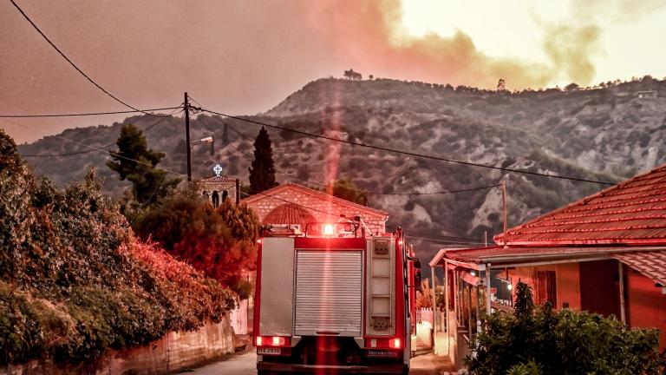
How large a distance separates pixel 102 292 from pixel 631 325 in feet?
38.0

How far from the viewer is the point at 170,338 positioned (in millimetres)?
18984

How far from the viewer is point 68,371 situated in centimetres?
1297

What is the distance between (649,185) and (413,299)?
771 centimetres

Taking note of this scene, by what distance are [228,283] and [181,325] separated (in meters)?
11.3

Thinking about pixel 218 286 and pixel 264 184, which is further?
pixel 264 184

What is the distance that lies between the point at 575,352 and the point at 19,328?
8.34m

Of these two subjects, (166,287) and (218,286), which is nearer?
(166,287)

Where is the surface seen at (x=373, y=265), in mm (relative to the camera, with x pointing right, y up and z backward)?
(750, -1443, -13062)

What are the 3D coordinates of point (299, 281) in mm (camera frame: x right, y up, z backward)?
(-628, -1769, -13211)

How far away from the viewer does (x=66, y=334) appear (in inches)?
492

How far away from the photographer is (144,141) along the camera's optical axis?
51875 mm

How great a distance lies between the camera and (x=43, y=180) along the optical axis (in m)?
15.7

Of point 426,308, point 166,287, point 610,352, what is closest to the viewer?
point 610,352

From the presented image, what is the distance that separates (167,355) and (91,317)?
5.02 meters

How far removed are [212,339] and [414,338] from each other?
13.6 metres

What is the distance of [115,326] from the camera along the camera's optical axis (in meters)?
15.1

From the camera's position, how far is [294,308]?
518 inches

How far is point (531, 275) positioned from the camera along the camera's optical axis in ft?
75.2

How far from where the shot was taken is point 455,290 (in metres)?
22.1

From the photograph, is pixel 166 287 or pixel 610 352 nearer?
pixel 610 352

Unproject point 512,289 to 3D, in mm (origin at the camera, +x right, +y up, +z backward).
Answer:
(6854, -3900, -26891)

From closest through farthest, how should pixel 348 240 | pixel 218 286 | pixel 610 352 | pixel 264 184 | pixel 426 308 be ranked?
pixel 610 352 < pixel 348 240 < pixel 218 286 < pixel 426 308 < pixel 264 184
